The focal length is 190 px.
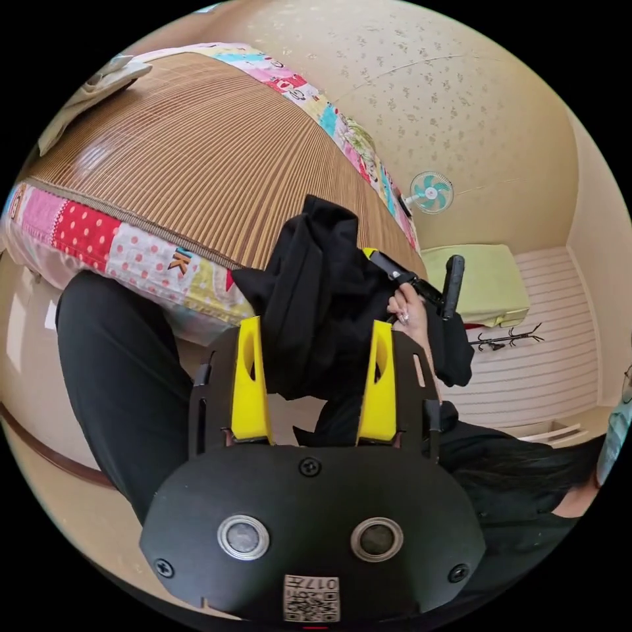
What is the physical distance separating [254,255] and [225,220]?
72mm

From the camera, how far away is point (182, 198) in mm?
183

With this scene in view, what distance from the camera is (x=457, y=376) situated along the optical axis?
64.8 centimetres

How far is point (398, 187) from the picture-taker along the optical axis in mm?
1429

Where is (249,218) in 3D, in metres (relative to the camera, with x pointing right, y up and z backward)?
(-0.119, 0.178, -0.276)

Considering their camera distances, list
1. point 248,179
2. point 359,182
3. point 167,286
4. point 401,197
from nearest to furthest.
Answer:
point 167,286, point 248,179, point 359,182, point 401,197

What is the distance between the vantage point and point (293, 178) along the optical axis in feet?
1.24

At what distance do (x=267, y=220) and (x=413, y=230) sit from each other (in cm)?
163.2

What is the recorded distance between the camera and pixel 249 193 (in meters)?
0.28

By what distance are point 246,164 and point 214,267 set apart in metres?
0.25

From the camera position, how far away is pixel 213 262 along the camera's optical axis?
225 mm

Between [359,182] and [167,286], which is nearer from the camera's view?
[167,286]

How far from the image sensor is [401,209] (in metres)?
1.29

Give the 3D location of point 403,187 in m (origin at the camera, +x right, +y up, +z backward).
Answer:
(0.814, 1.322, -1.415)

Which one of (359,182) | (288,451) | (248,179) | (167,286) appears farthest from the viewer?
(359,182)

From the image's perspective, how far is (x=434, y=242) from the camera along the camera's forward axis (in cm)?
201.3

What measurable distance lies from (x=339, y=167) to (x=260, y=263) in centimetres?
63.9

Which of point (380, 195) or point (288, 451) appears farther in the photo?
point (380, 195)

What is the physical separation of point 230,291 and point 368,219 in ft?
2.16

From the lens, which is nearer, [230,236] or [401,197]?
[230,236]

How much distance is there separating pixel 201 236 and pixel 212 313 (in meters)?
0.11

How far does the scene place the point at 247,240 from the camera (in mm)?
267

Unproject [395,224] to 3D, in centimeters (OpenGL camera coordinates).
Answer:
(45.7, 59.8, -97.8)
